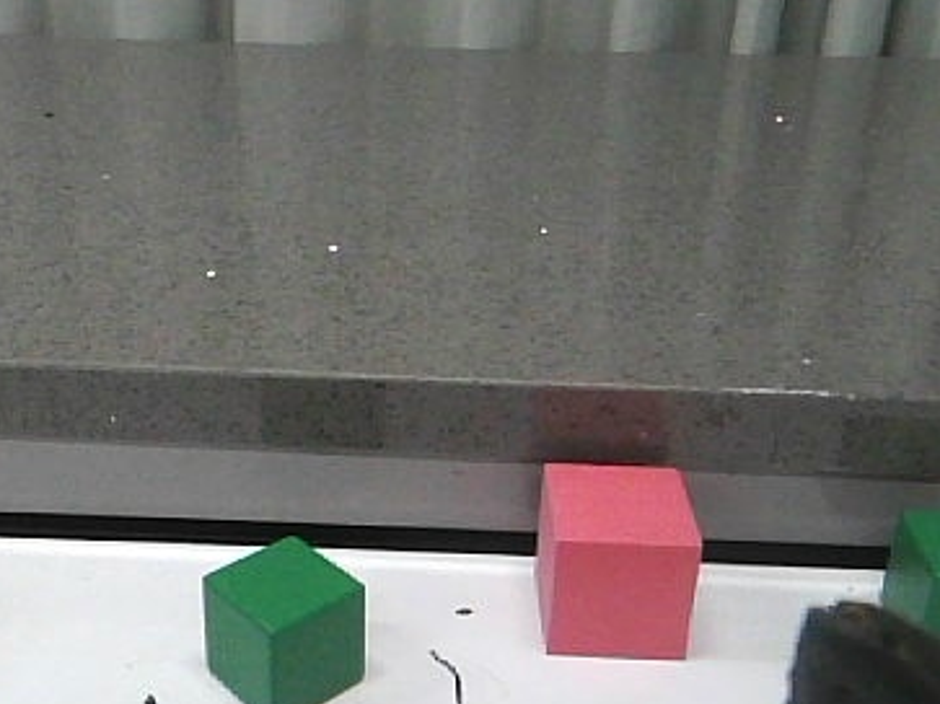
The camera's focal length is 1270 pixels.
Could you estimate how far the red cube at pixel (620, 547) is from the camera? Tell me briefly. The red cube at pixel (620, 547) has a depth from the camera of 51.6 centimetres.
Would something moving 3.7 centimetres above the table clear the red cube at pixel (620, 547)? No
